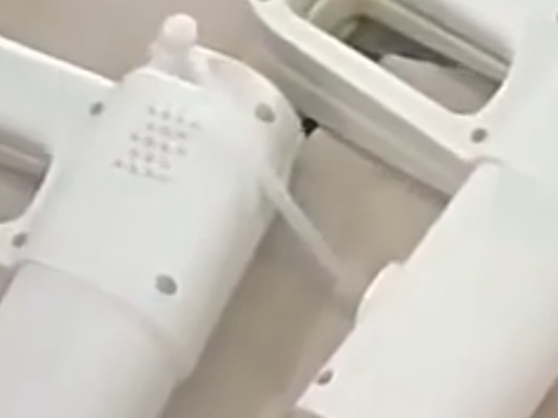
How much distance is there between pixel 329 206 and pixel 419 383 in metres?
0.127

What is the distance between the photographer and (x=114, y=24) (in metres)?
0.671

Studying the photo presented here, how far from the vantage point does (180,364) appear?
0.520 meters

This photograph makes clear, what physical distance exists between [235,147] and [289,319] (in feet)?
0.224

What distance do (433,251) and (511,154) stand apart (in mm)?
43

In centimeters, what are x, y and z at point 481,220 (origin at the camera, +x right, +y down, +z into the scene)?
(6.8, 0.4, 50.3)

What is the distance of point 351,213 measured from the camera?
58.2cm

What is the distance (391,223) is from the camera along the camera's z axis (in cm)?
57.9

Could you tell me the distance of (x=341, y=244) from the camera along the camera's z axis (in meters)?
0.567

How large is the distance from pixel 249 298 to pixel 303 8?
115 millimetres

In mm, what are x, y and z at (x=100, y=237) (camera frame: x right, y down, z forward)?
(-60, 10, 521)

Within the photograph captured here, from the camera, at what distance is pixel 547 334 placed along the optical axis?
0.485 meters

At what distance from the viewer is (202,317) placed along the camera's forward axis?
1.718ft

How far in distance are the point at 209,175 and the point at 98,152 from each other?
42 millimetres

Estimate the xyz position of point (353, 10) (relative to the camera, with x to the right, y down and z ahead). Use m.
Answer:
(0.029, -0.079, 0.597)

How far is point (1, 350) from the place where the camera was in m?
0.495

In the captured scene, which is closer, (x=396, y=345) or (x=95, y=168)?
(x=396, y=345)

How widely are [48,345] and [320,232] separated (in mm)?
121

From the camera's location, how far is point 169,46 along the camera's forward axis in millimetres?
535
